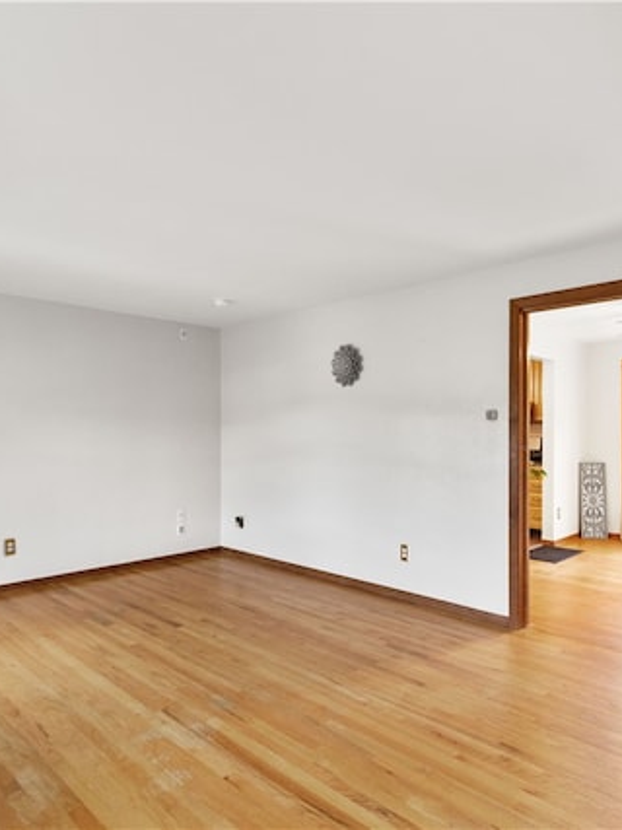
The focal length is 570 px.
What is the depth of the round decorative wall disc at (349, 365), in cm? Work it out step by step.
Edges: (347, 343), (347, 387)
True size ≈ 37.3 cm
Size in pixels = 387 - 343 = 44 px
Depth = focal length · true size / size in pixels = 570 · 37.3 / 44 = 483.2 cm
